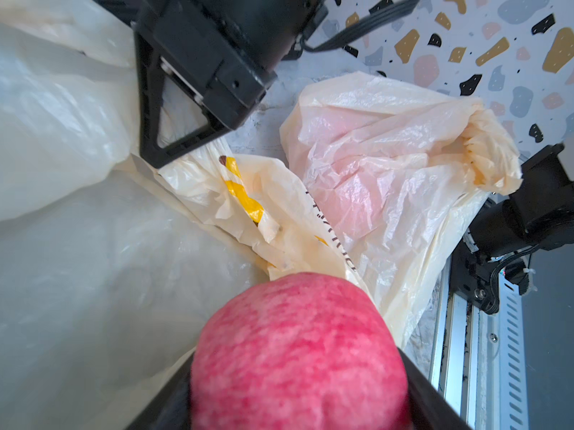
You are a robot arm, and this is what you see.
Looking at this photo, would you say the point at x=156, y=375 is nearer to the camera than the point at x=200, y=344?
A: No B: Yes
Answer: A: No
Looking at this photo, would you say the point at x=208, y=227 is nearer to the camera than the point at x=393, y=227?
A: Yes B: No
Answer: B: No
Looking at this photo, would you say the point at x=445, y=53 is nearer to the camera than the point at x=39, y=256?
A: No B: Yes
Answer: A: No
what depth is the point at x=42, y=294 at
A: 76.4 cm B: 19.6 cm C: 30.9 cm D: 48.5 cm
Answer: B: 19.6 cm
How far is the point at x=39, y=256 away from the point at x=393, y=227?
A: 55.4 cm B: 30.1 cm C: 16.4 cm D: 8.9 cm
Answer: B: 30.1 cm
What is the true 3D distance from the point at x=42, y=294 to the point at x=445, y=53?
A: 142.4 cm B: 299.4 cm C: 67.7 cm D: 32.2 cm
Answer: C: 67.7 cm
